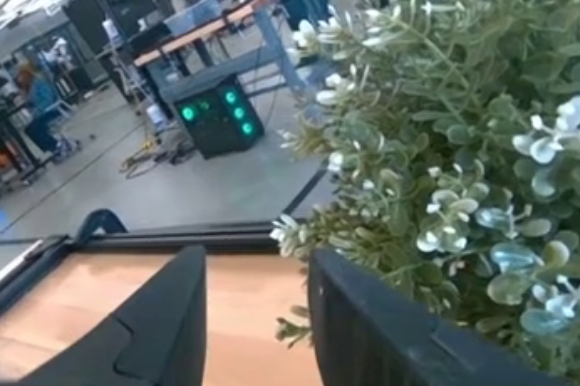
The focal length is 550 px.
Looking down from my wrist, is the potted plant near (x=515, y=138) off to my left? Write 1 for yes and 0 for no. 0
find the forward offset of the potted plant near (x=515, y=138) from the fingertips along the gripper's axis 0.036 m.
